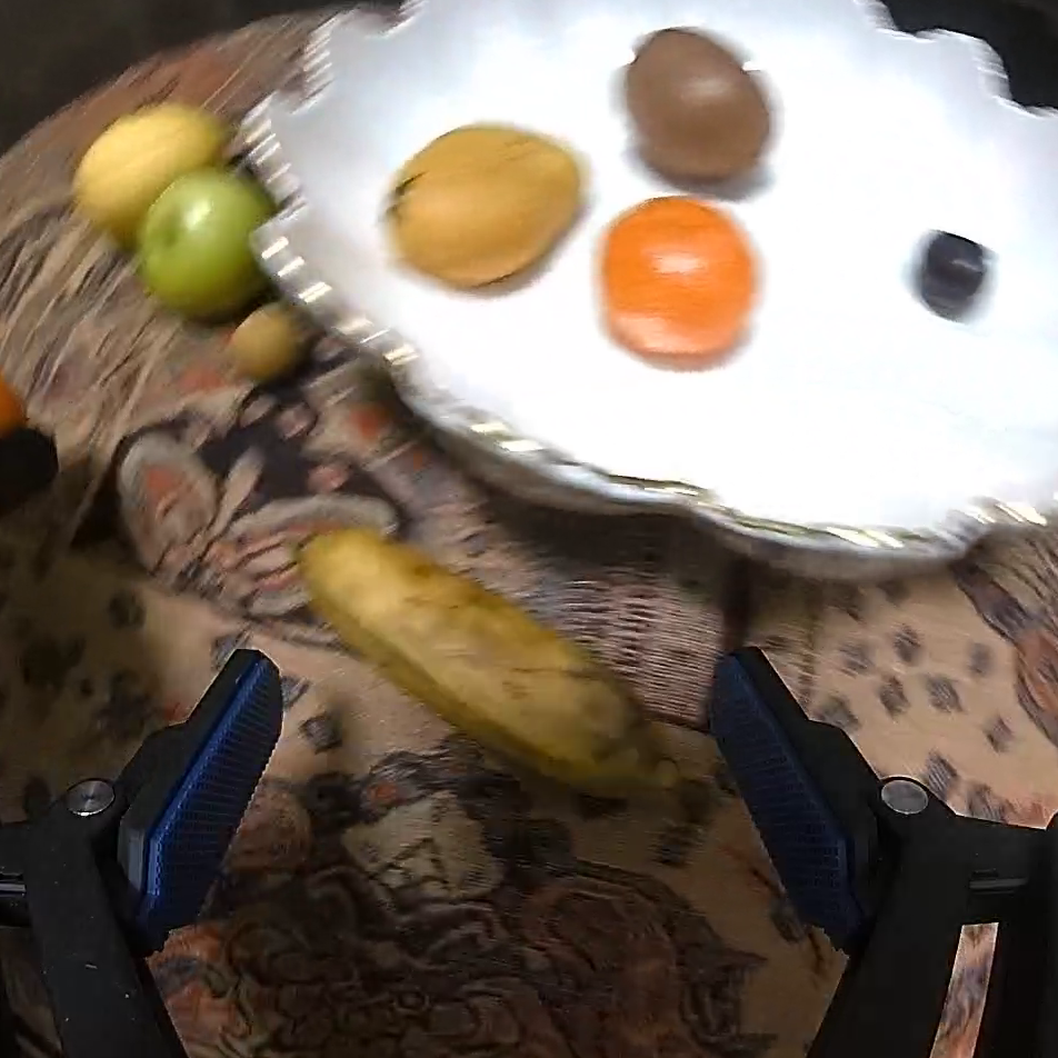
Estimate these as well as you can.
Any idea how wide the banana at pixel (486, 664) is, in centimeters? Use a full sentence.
In reality, the banana at pixel (486, 664) is 2.8 cm wide.
